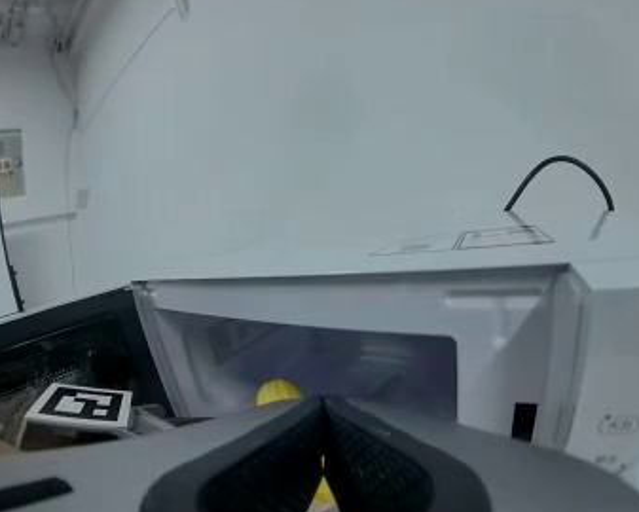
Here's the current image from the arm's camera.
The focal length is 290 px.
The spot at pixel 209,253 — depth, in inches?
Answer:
41
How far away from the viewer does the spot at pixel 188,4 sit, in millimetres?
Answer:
874
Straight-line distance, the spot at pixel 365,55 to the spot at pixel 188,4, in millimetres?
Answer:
879
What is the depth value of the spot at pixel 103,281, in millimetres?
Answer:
1786
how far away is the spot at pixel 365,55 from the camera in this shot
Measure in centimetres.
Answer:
60
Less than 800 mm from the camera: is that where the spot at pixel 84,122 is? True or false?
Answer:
False
